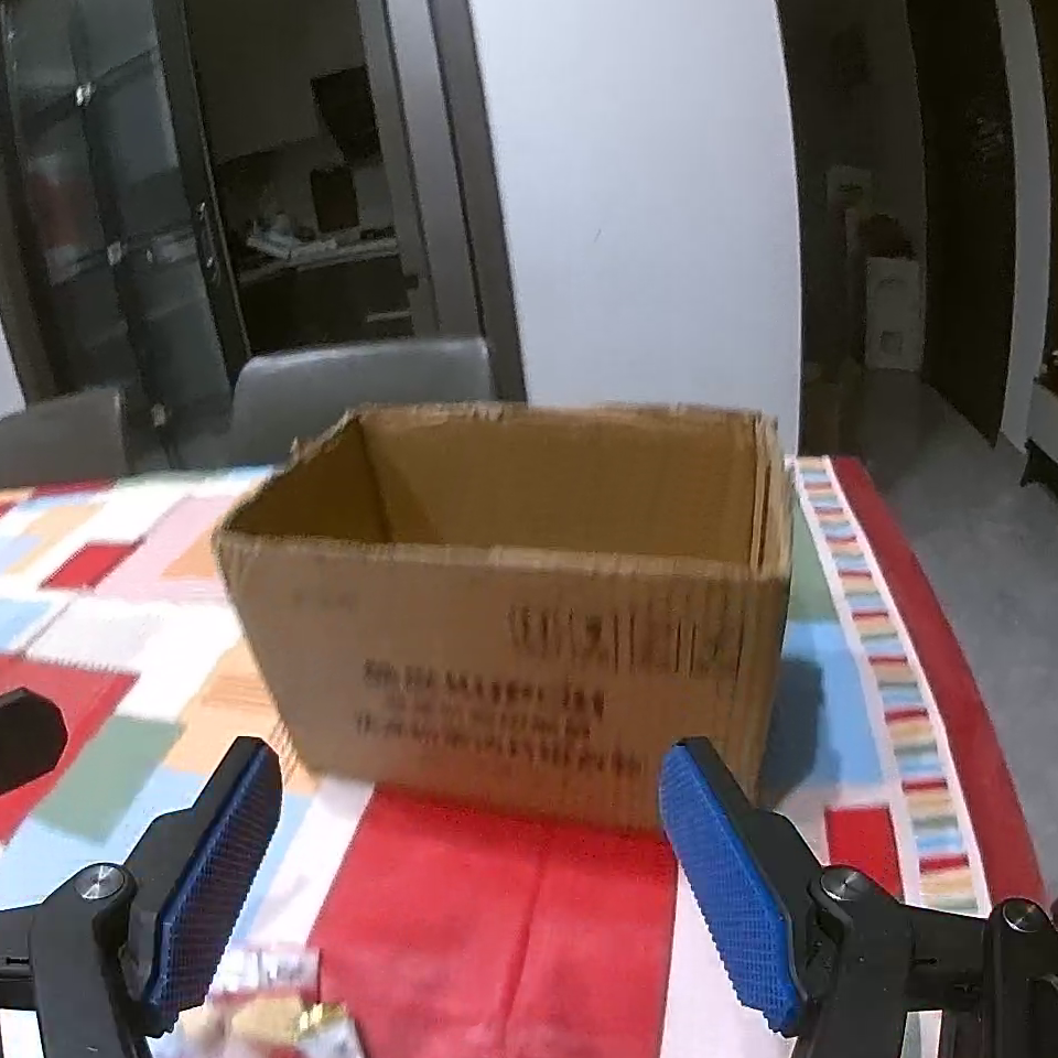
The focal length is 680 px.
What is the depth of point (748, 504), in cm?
33.5
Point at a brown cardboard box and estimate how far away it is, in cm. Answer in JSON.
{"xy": [494, 604], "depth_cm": 24.0}
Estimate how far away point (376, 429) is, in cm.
39.0
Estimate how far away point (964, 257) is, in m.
2.15
